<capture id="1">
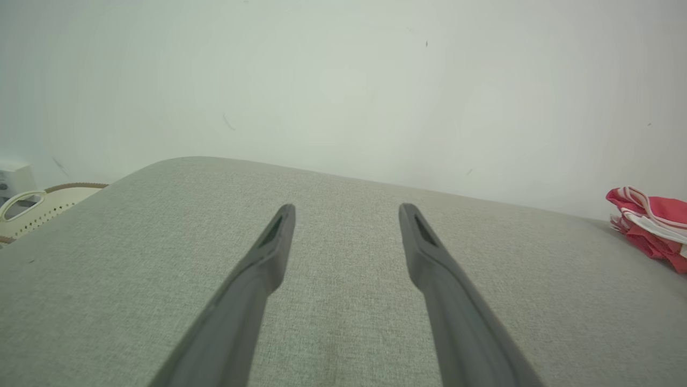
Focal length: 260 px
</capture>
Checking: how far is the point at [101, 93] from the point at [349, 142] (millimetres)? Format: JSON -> {"answer_mm": 541}
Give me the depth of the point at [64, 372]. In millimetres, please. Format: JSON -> {"answer_mm": 143}
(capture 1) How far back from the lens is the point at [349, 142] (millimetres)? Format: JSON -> {"answer_mm": 572}
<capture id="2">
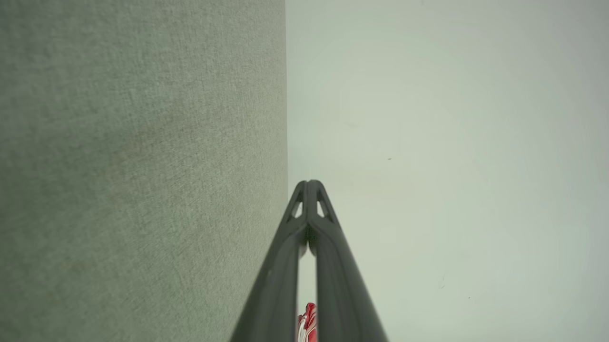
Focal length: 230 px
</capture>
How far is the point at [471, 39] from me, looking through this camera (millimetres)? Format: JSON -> {"answer_mm": 352}
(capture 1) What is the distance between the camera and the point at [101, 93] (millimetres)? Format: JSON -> {"answer_mm": 532}
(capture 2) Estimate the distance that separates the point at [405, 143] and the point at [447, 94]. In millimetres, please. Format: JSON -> {"answer_mm": 98}
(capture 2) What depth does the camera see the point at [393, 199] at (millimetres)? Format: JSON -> {"answer_mm": 427}
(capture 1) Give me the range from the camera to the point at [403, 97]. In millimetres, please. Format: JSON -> {"answer_mm": 530}
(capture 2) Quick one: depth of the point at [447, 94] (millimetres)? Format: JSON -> {"answer_mm": 363}
